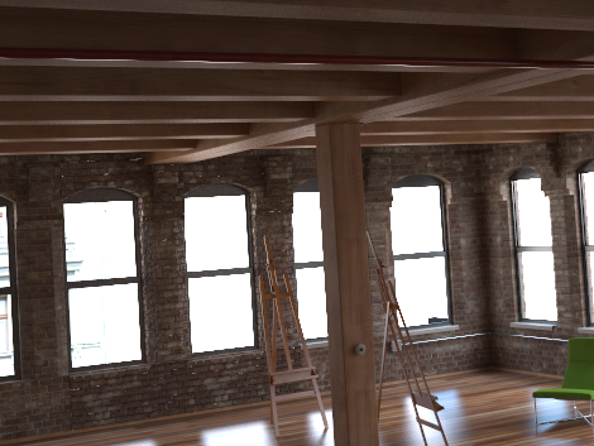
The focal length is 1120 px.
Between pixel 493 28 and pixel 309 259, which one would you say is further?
pixel 309 259

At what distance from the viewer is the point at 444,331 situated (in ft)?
51.3

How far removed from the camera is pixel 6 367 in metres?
13.4

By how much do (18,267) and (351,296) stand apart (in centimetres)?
522

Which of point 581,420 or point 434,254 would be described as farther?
point 434,254

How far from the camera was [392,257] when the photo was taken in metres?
15.4

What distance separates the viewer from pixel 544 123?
40.4ft

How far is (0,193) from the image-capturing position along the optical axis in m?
13.2

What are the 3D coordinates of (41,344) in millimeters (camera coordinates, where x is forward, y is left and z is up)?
(13361, 2901, -1378)

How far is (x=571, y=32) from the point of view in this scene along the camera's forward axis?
6361 millimetres

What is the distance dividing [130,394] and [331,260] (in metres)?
4.99

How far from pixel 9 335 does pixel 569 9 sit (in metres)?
9.65

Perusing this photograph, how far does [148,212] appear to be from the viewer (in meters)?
13.9

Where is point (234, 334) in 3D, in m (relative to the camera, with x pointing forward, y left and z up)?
(14.51, 0.78, -1.41)

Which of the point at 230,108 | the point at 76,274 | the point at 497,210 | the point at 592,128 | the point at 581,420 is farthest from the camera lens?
the point at 497,210

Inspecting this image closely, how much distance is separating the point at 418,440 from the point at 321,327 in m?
3.92

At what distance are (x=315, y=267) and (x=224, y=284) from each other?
1286 millimetres

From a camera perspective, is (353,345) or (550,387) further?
(550,387)

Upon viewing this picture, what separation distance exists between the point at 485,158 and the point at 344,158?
653cm

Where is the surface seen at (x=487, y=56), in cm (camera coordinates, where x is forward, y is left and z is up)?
(674, -116, 102)

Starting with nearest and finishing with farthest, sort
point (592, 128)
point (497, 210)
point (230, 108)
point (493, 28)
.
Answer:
point (493, 28) → point (230, 108) → point (592, 128) → point (497, 210)

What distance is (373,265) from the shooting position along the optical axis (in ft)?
49.9

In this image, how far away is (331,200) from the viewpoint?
9602mm
